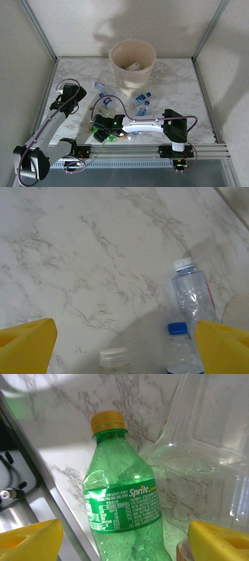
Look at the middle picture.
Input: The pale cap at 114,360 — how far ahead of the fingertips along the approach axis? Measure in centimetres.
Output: 4.8 cm.
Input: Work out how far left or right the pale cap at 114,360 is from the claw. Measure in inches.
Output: Left by 0.6 in.
